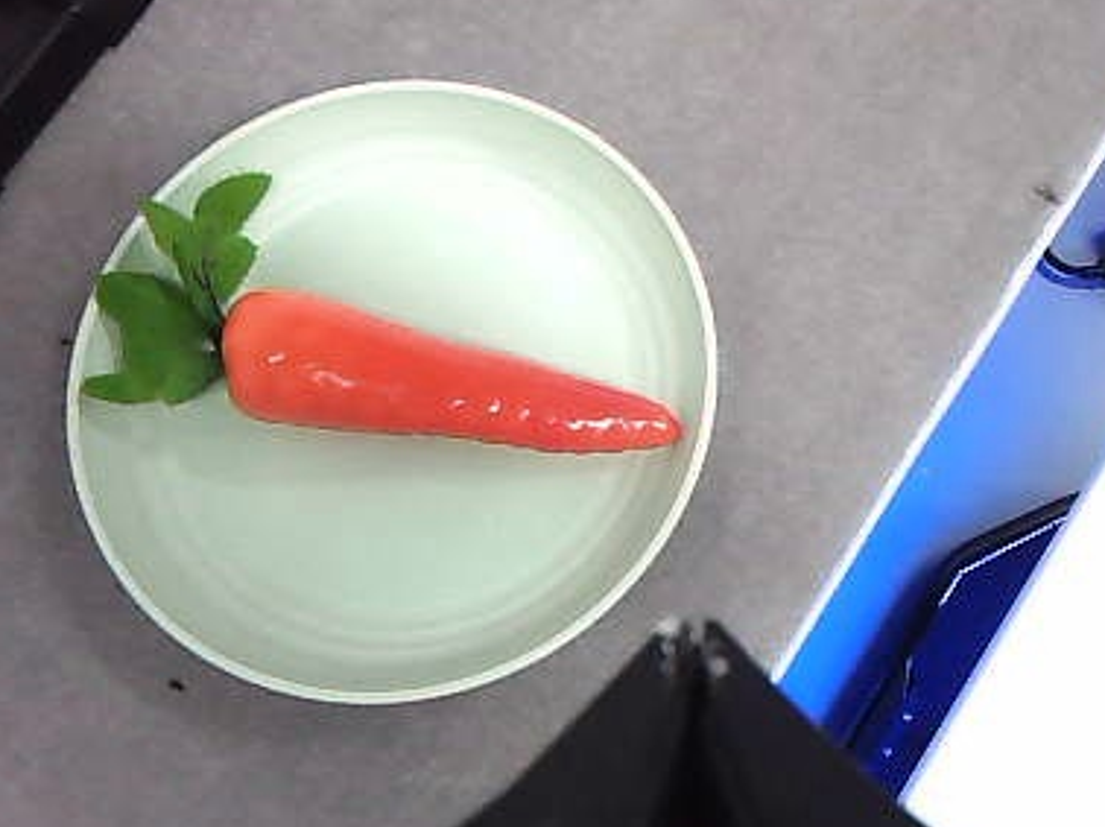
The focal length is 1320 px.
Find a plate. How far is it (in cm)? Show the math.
Pixel: (439, 545)
Edge pixels: (229, 672), (563, 116)
Apparent size = √((563 - 229)² + (672 - 116)²) = 649 px
True size ≈ 19.6 cm
Distance from the camera = focal length · true size / apparent size = 1320 · 19.6 / 649 = 39.9 cm
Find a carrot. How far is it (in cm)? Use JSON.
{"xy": [439, 369], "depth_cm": 40.0}
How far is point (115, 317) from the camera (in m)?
0.41
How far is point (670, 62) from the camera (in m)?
0.46
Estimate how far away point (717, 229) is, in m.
0.44
